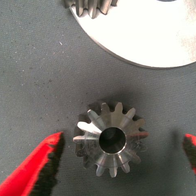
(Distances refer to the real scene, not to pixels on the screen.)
Operator: Distance from the spot at x=152, y=100 to the spot at x=27, y=130?
Robot: 8.9 cm
Operator: The spot at x=160, y=85 is how far from the spot at x=51, y=53?
Robot: 7.9 cm or so.
Operator: Estimate how far from the lens the spot at x=51, y=53 is.
Robot: 10.7 cm, roughly.
Operator: From the camera, how far is the spot at x=76, y=6?
Robot: Roughly 9.0 cm from the viewpoint.
